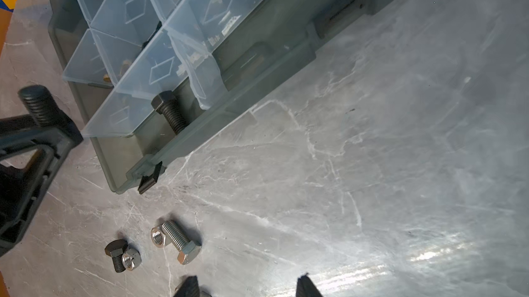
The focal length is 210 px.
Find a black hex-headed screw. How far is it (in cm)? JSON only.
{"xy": [116, 247], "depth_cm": 29.5}
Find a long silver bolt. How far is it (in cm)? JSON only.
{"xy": [188, 248], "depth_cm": 22.7}
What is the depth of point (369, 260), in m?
0.165
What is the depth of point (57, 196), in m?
0.392
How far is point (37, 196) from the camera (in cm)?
16.0
